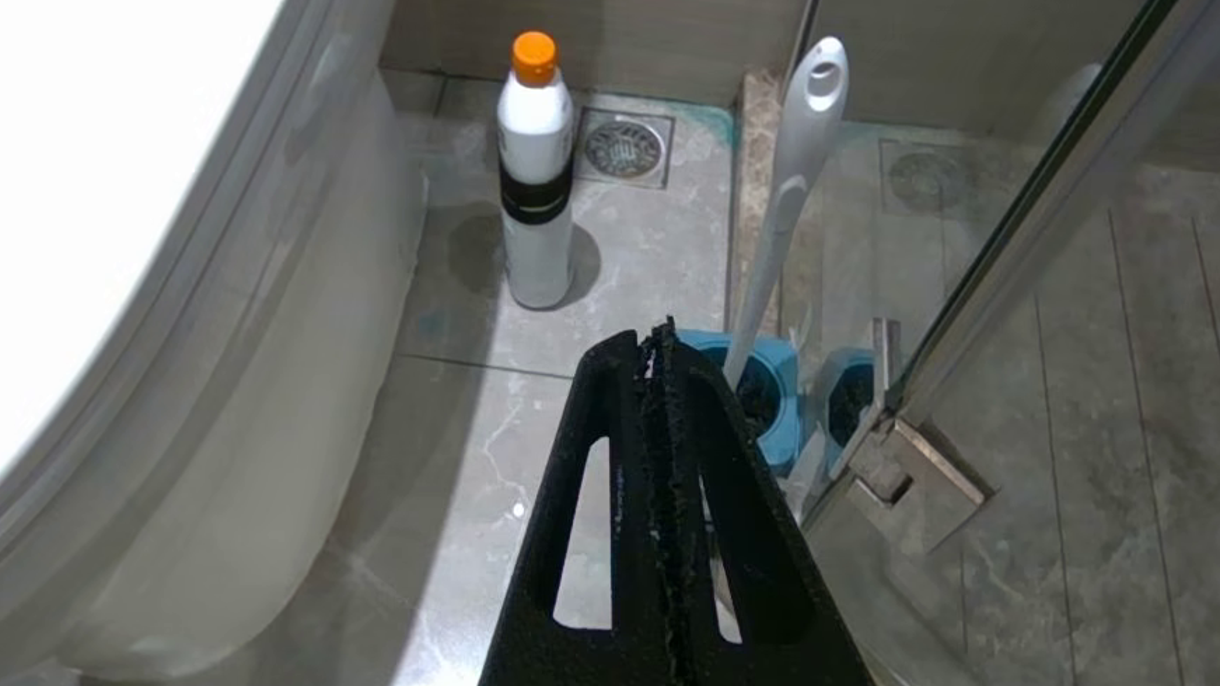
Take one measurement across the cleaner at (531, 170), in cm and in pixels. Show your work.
True size ~ 5.4 cm
Edges: (500, 170), (572, 170)
Size in pixels = 572 - 500 = 72 px
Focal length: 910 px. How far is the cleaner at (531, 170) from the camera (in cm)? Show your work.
Distance from the camera = focal length * true size / size in pixels = 910 * 5.4 / 72 = 68.2 cm
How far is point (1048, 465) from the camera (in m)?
0.362
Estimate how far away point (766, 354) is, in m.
0.612
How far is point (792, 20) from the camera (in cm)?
84.4
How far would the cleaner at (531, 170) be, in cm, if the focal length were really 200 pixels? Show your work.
Distance from the camera = focal length * true size / size in pixels = 200 * 5.4 / 72 = 15.0 cm
